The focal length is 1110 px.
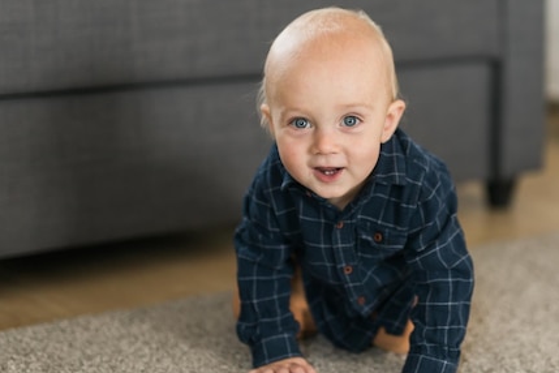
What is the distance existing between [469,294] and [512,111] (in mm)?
825

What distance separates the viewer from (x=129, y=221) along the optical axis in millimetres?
1575

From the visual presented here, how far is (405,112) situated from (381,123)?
2.27ft

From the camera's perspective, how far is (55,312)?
1.45 meters

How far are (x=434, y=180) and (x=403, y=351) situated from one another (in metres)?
0.22

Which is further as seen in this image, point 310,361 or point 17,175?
point 17,175

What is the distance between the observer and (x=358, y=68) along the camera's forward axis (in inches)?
41.7

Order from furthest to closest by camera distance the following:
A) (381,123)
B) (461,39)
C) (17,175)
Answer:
(461,39) → (17,175) → (381,123)

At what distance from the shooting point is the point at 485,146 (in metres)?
1.90

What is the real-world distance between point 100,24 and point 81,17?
3 centimetres

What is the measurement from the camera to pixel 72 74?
1.48m

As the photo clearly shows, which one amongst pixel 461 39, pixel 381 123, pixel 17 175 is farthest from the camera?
pixel 461 39

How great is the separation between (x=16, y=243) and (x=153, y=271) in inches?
8.6

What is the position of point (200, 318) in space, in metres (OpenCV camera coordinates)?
(-0.10, 0.16, 1.38)

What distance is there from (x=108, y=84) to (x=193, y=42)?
14cm

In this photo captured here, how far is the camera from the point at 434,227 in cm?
114

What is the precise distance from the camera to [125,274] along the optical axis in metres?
1.61

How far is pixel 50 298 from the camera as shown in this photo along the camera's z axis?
151 centimetres

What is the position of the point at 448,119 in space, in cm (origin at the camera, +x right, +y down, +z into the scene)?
(28, -11, 184)

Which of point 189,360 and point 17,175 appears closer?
point 189,360

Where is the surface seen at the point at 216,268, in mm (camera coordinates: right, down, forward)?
(-92, 120, 1638)

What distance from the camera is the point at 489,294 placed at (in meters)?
1.46

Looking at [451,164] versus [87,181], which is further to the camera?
[451,164]
